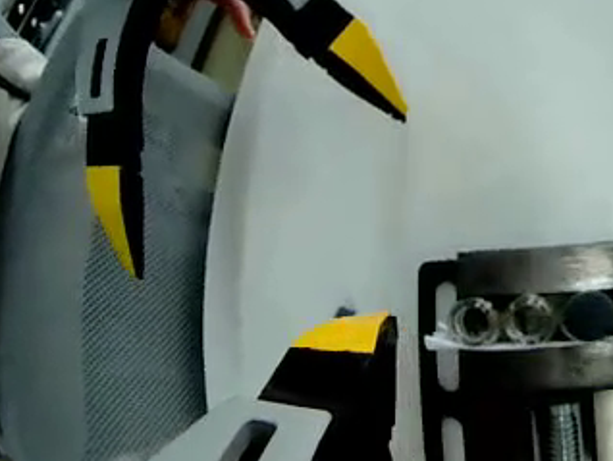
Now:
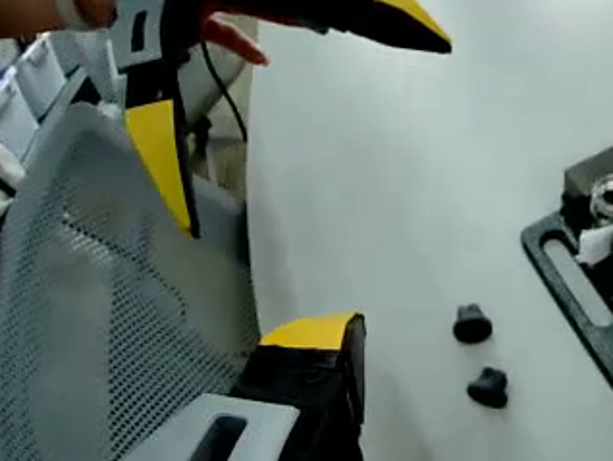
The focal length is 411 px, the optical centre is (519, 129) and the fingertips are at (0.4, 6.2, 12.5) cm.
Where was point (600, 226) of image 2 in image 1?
[450, 338]
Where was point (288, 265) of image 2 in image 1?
[251, 191]
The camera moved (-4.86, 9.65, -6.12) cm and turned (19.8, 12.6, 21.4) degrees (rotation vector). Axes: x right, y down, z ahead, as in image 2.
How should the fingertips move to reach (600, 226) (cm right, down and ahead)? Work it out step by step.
In image 1: (450, 338)
Lens distortion: significant, but it mostly cancels in the depth
Corrected for the turn = (450, 338) rotated by (-19.8, -12.6, -21.4) degrees = (463, 619)
Disparity in y = 619 - 226 = 393 px
Pixels from centre = 619 - 129 = 490 px
Depth = (focal length × move down - pixels from centre × move ahead) / disparity = (411 × 9.65 - 490 × (-6.12)) / 393 = (3966.15 - (-2998.8)) / 393 = 6964.95 / 393 = 17.7 cm
Right of the camera ≈ 3.6 cm
Down from the camera ≈ 4.3 cm
Offset = (right, down, depth) - fingertips = (3.6, 4.3, 17.7) - (0.4, 6.2, 12.5) = (3.2, -1.9, 5.2) cm
Would the fingertips close on that exact spot? no
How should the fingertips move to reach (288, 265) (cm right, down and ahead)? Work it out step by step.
In image 1: (251, 191)
Lens distortion: too large to triangulate
Depth ≈ 21.5 cm
Right of the camera ≈ -14.3 cm
Down from the camera ≈ 8.4 cm
Offset = (right, down, depth) - fingertips = (-14.3, 8.4, 21.5) - (0.4, 6.2, 12.5) = (-14.7, 2.2, 9.0) cm
Would the fingertips close on that exact spot? no
